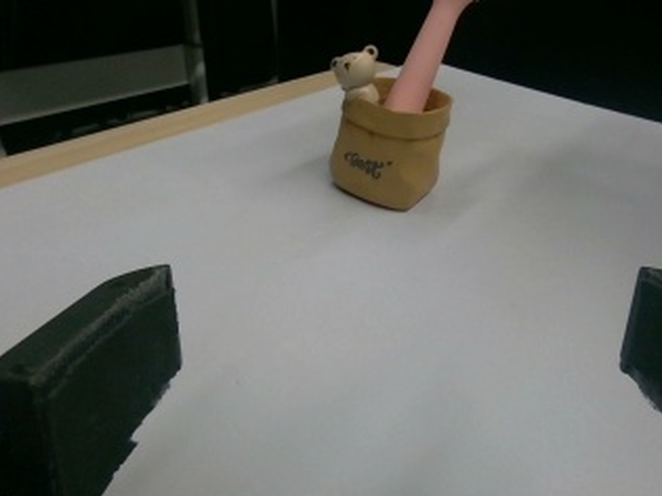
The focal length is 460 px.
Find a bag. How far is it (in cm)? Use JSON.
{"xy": [387, 143], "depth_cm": 31.4}
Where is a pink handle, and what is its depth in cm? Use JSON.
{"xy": [412, 85], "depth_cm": 32.2}
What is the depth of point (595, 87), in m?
0.757
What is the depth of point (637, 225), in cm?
36.3
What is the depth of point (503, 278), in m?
0.292
